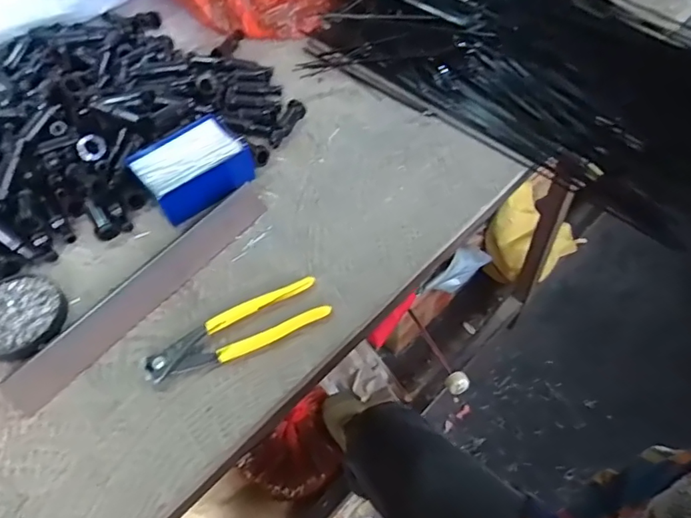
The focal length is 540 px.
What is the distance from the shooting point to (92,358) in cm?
49.1

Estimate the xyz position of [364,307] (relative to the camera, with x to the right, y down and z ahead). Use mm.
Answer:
(18, 45, 503)

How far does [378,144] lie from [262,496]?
740 millimetres

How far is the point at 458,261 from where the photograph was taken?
3.753 feet

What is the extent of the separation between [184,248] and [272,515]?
0.691 meters

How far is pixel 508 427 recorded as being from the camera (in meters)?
1.180

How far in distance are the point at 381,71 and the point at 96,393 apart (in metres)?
0.503

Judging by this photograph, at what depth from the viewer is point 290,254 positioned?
0.545 meters

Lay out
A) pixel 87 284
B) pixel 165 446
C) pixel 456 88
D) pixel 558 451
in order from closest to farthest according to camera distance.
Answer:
pixel 165 446 < pixel 87 284 < pixel 456 88 < pixel 558 451

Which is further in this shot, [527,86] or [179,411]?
[527,86]

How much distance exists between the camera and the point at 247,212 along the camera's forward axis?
574 mm

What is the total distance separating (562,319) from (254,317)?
1210mm

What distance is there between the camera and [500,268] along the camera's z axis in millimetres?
1272

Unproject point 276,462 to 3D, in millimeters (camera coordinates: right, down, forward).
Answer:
(-136, 401, 1062)

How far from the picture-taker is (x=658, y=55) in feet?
2.035

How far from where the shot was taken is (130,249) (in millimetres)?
565

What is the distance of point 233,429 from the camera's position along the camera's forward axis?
44.4 cm

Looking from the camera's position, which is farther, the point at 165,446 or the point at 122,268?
the point at 122,268

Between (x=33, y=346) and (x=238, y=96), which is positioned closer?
(x=33, y=346)

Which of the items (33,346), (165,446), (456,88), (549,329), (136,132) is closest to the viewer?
(165,446)

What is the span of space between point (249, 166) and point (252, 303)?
0.554 feet

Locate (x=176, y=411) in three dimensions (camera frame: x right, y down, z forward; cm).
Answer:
(-14.1, 12.8, 45.5)

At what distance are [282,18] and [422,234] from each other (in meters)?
0.416
